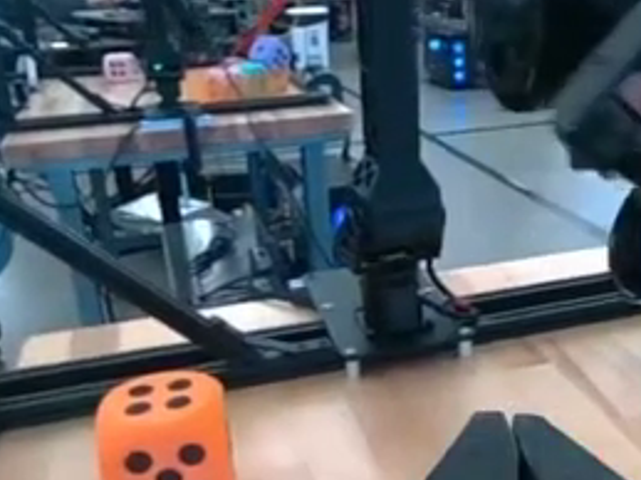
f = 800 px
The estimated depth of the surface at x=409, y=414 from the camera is sixty-five centimetres.
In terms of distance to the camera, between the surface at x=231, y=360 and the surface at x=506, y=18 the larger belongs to the surface at x=231, y=360.
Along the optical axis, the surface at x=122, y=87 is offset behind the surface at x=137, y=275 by one hundred fifty-five centimetres.
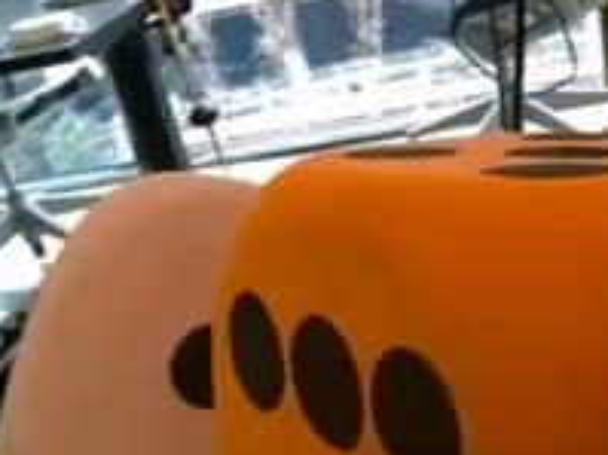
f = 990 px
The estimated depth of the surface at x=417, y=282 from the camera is ten centimetres.
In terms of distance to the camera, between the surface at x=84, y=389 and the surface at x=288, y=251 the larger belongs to the surface at x=84, y=389.
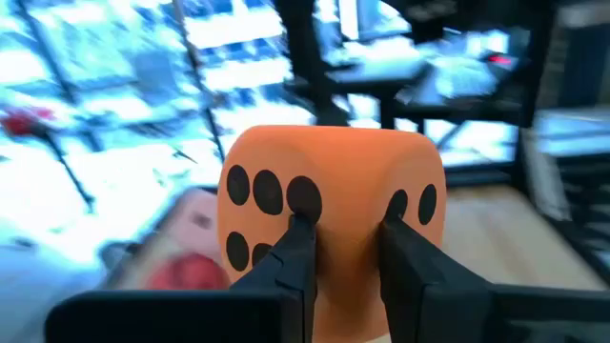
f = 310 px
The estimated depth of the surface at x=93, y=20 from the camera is two hundred sixty centimetres.
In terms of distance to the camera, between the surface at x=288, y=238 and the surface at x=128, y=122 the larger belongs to the surface at x=128, y=122.
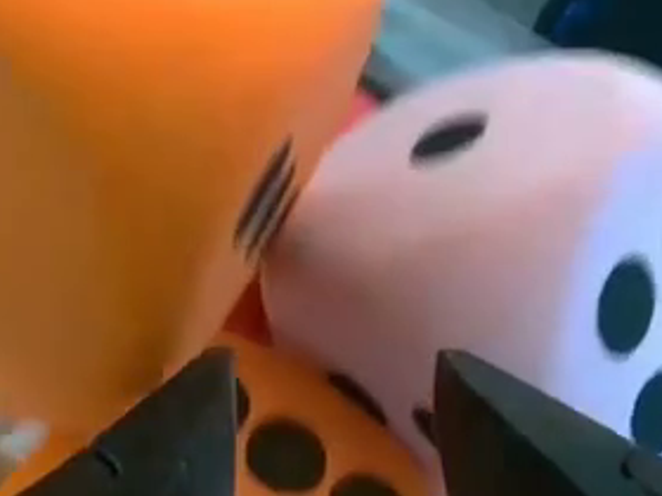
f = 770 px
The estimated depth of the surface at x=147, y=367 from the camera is eleven centimetres.
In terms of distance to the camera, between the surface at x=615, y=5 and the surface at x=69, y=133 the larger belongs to the surface at x=615, y=5.
